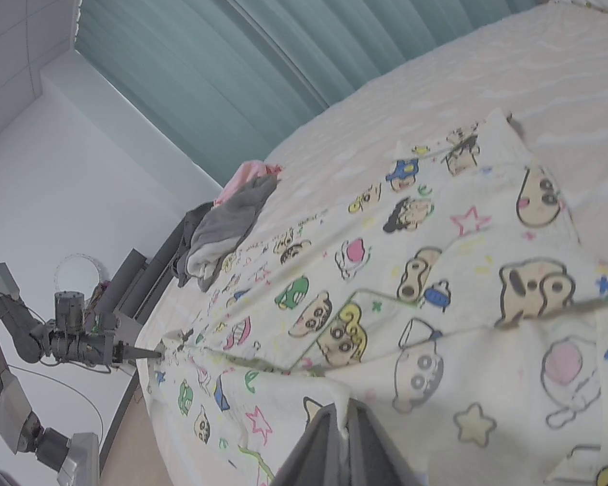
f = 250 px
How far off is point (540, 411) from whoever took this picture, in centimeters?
6.1

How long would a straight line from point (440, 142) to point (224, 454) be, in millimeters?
398

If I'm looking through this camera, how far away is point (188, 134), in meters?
2.299

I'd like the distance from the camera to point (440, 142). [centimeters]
26.9

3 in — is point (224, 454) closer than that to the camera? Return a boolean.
False

